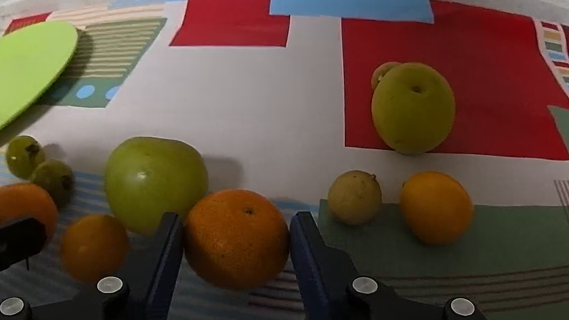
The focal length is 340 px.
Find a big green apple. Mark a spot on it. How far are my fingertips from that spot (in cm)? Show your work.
Where the fingertips would meet: at (238, 222), depth ≈ 12.9 cm
Big green apple: at (153, 176), depth ≈ 13.9 cm
Forward = object depth - fingertip depth = 13.9 - 12.9 = 1.0 cm
Right of the fingertips ≈ -3.6 cm
Down from the fingertips ≈ -1.7 cm
Total distance = √(forward² + right² + down²) = √(1.0² + (-3.6)² + (-1.7)²) = 4.1 cm
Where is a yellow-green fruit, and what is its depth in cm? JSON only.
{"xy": [413, 101], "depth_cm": 15.6}
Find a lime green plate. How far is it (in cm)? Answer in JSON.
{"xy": [5, 76], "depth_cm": 30.7}
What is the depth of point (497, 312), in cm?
10.6
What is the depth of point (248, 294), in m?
0.14
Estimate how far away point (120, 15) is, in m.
0.35
